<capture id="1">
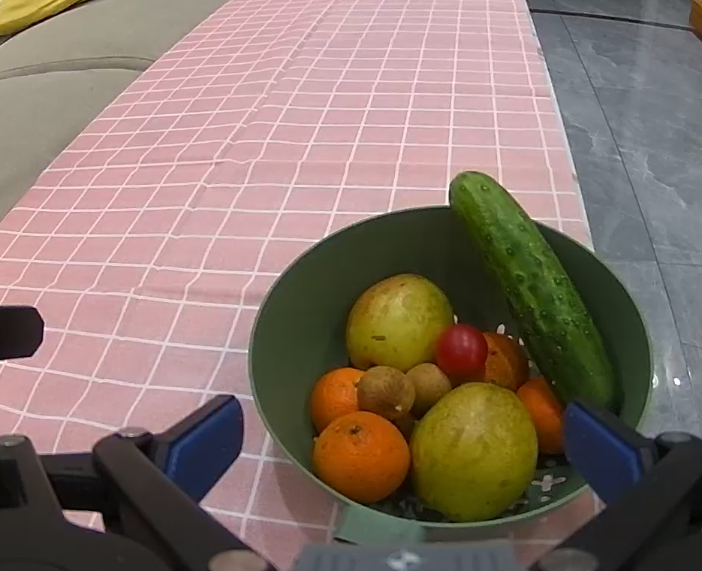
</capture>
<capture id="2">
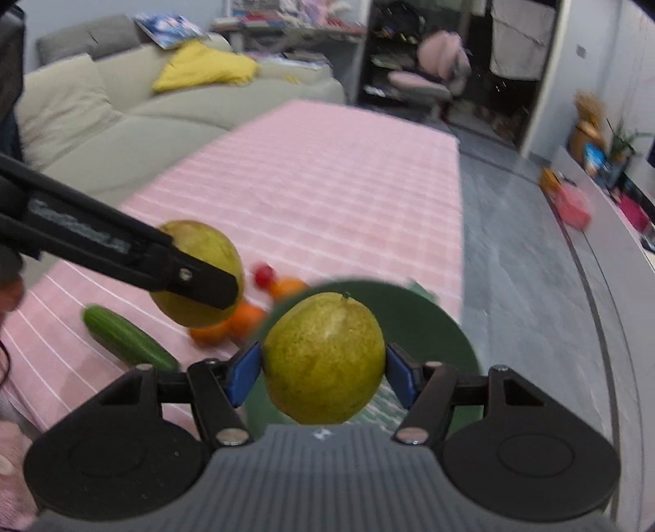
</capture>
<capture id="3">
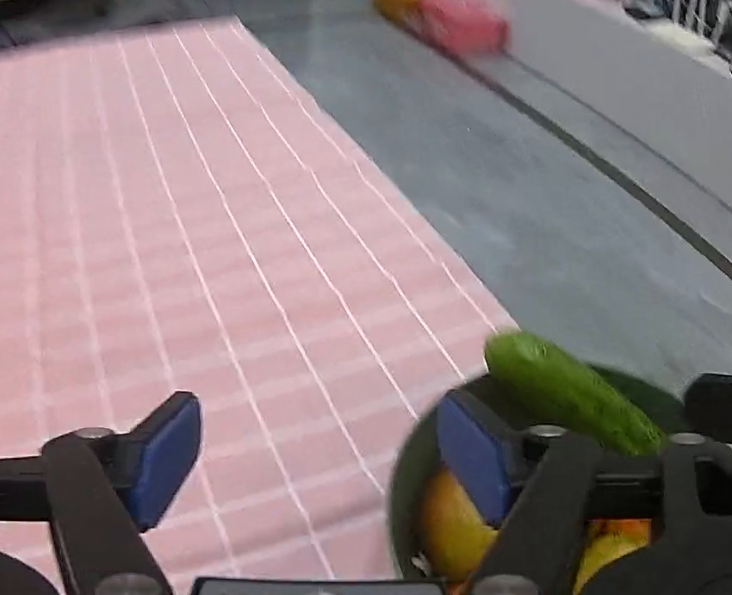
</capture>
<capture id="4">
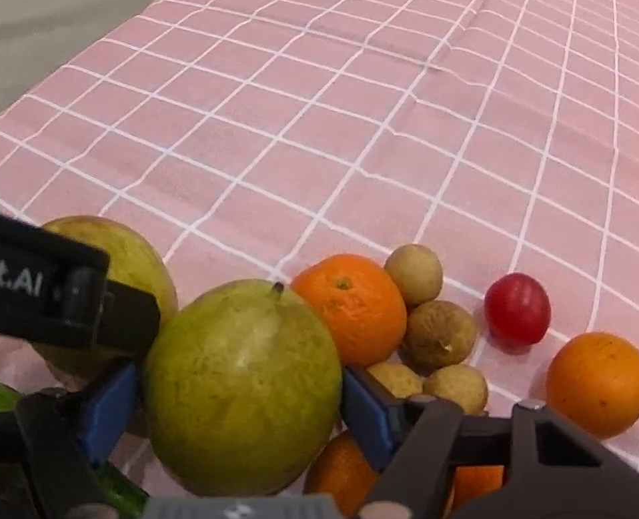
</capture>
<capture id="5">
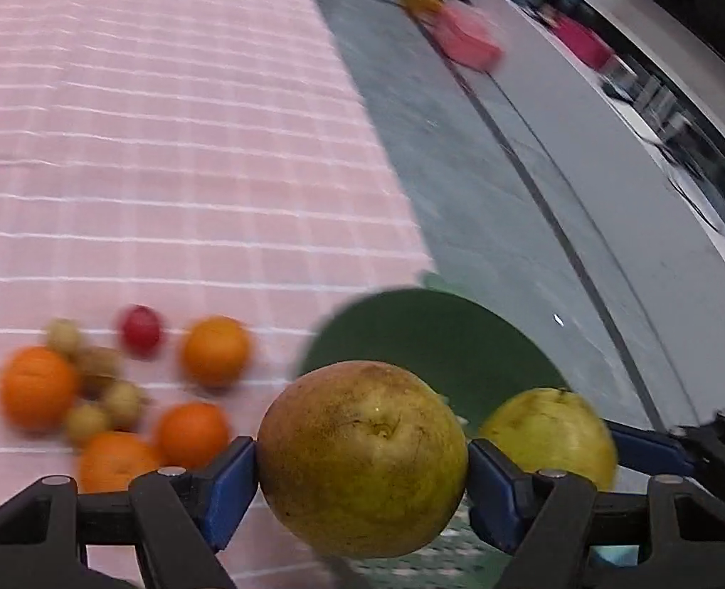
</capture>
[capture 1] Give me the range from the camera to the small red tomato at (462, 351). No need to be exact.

The small red tomato at (462, 351) lies at roughly 29 cm from the camera.

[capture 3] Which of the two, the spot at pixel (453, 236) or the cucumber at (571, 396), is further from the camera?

Of the spot at pixel (453, 236) and the cucumber at (571, 396), the one with the larger depth is the spot at pixel (453, 236).

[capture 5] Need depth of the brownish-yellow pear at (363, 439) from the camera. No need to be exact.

Seen from the camera, the brownish-yellow pear at (363, 439) lies at a depth of 11 cm.

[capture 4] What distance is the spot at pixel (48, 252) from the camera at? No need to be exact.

The spot at pixel (48, 252) appears at a camera distance of 8 cm.

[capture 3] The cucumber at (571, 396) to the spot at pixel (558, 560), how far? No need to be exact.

In the real scene, the cucumber at (571, 396) and the spot at pixel (558, 560) are separated by 25 cm, point to point.

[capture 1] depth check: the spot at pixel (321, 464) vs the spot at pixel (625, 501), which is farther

Of the spot at pixel (321, 464) and the spot at pixel (625, 501), the more distant from the viewpoint is the spot at pixel (321, 464).

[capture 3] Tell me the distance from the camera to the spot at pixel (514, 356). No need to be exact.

The depth of the spot at pixel (514, 356) is 32 cm.

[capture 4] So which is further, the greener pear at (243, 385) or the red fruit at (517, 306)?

Comparing how far the greener pear at (243, 385) and the red fruit at (517, 306) are from the camera, the farther is the red fruit.

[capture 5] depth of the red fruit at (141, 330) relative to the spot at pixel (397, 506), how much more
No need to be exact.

Relative to the camera, the red fruit at (141, 330) is deeper than the spot at pixel (397, 506) by 18 cm.

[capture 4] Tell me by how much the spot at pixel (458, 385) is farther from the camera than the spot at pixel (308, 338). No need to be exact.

The spot at pixel (458, 385) is farther from the camera than the spot at pixel (308, 338) by 5 cm.

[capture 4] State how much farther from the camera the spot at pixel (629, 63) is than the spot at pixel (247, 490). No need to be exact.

Along the optical axis, the spot at pixel (629, 63) lies beyond the spot at pixel (247, 490) by 24 cm.

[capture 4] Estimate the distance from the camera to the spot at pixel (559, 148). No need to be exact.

From the look of it, the spot at pixel (559, 148) is 28 cm from the camera.

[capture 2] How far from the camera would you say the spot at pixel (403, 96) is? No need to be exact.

The range from the camera to the spot at pixel (403, 96) is 240 cm.

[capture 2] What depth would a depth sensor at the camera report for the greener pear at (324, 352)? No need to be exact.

The z-distance from the camera to the greener pear at (324, 352) is 11 cm.

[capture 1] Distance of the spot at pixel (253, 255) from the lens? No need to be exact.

Looking through the camera, the spot at pixel (253, 255) is about 45 cm away.

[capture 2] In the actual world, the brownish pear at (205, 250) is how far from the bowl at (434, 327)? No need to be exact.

The estimated distance from the bowl at (434, 327) to the brownish pear at (205, 250) is 23 cm.

